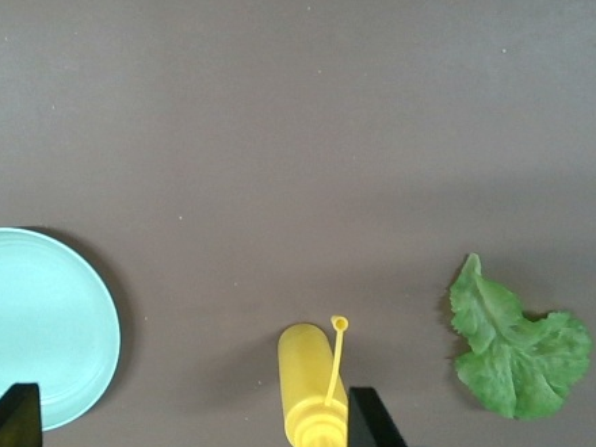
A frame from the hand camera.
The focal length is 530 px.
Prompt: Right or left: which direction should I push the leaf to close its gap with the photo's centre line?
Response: left

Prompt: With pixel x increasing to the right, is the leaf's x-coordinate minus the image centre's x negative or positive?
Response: positive

